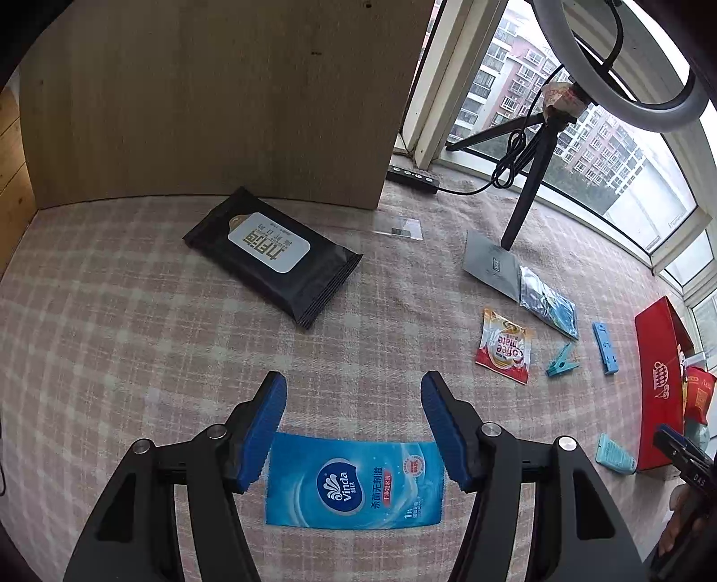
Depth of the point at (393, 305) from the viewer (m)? 0.226 metres
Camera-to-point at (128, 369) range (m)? 0.156 metres
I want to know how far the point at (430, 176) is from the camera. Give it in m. 0.336 metres
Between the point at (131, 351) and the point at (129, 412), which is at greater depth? the point at (131, 351)
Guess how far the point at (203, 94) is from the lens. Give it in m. 0.165 metres
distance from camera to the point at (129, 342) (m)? 0.165 metres
